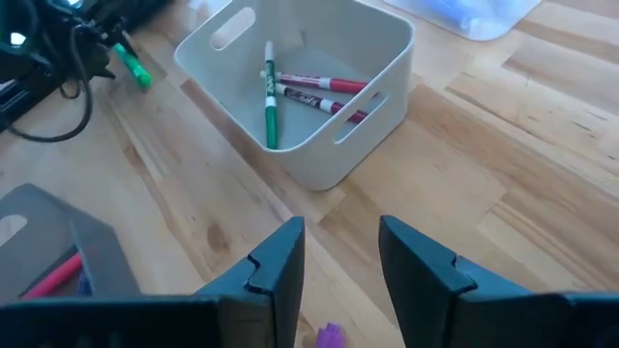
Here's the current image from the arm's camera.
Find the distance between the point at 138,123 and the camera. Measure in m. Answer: I'd say 0.401 meters.
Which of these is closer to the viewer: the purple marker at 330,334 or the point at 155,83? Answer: Should be the purple marker at 330,334.
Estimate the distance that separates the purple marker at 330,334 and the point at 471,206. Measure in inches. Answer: About 5.3 inches apart.
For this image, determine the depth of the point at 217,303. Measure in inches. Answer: 1.4 inches, roughly.
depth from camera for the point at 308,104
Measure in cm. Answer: Around 32.0 centimeters.
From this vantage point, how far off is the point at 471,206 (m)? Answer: Estimated at 0.229 meters.
